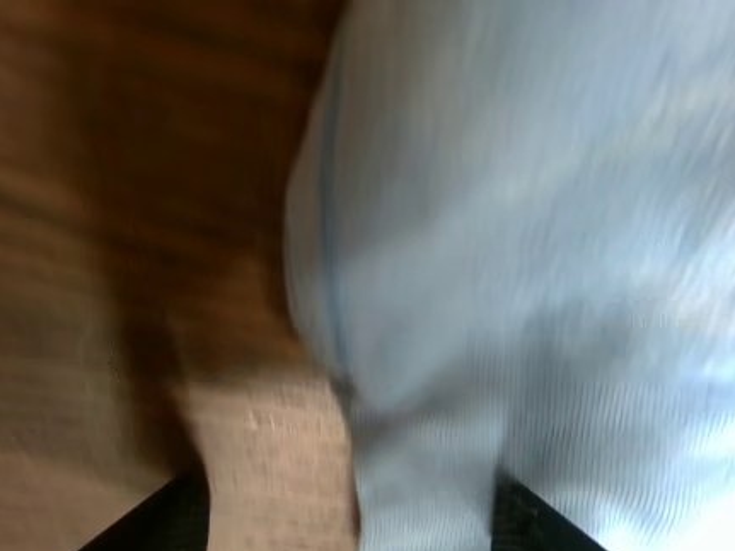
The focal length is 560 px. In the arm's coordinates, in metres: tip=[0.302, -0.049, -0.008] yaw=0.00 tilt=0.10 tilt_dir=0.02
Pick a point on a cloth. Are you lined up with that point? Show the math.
Cloth: pixel (594, 188)
Going straight down, the gripper lands at: (347, 490)
Error right in the image ≈ 0.034 m
Error up in the image ≈ 0.054 m
Image right, in the arm's axes = (cos(yaw), sin(yaw)) = (cos(0.00), sin(0.00)) = (1.000, 0.000)
Image up, in the arm's axes = (-sin(yaw), cos(yaw)) = (0.000, 1.000)
Move = error right · image right + error up · image up = 0.034 · (1.000, 0.000) + 0.054 · (0.000, 1.000) = (0.034, 0.054) m
Goal = tip + move = (0.302, -0.049) + (0.034, 0.054) = (0.336, 0.005) m
Distance to move = √(0.034² + 0.054²) = 0.064 m
Lined up (within 0.02 m)? 0.064 ≥ 0.02, so no
